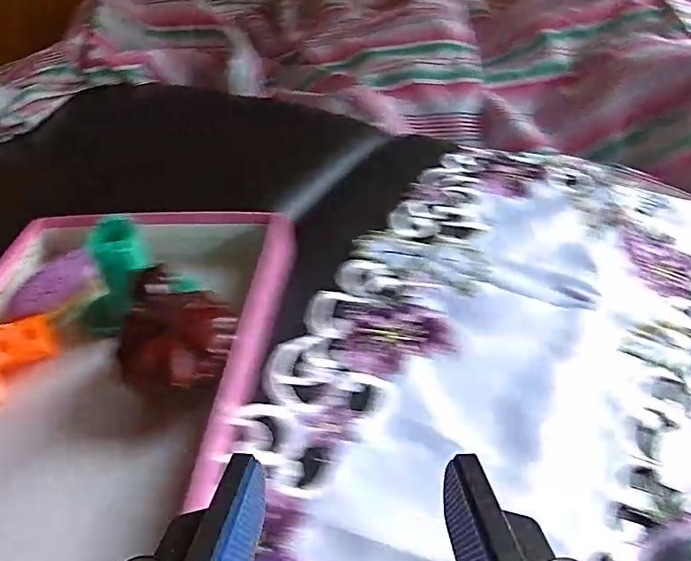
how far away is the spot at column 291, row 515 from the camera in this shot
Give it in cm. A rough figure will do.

22cm

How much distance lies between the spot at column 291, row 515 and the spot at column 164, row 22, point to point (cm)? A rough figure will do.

71cm

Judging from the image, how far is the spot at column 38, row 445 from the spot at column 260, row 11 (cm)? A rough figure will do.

80cm

